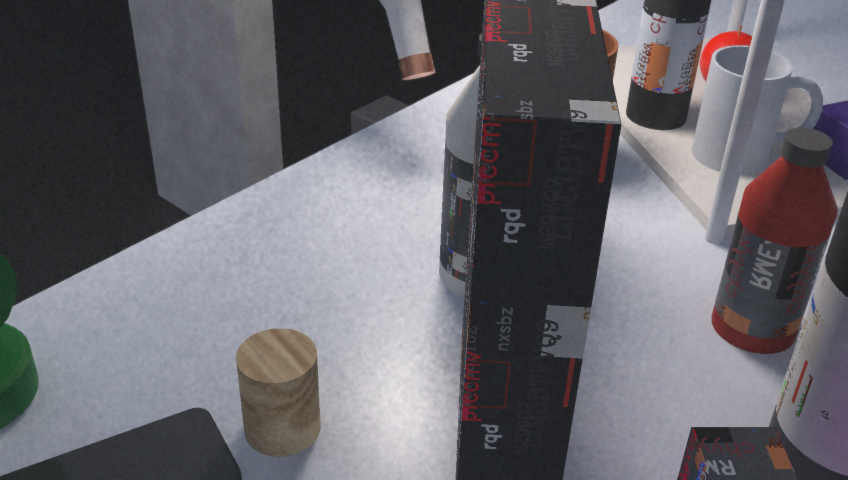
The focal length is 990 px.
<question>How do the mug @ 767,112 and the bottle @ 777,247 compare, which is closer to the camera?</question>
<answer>Looking at the mug @ 767,112 and the bottle @ 777,247, the camera sits closer to the bottle.</answer>
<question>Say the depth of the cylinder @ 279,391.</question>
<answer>The distance from the camera to the cylinder @ 279,391 is 596 mm.</answer>
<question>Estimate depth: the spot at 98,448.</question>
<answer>The depth at the spot at 98,448 is 620 mm.</answer>
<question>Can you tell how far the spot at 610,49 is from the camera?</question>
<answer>The distance between the lens and the spot at 610,49 is 893 mm.</answer>
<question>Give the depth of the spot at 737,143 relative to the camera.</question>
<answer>The spot at 737,143 has a depth from the camera of 773 mm.</answer>
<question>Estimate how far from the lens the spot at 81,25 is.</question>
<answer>The spot at 81,25 is at a depth of 2935 mm.</answer>
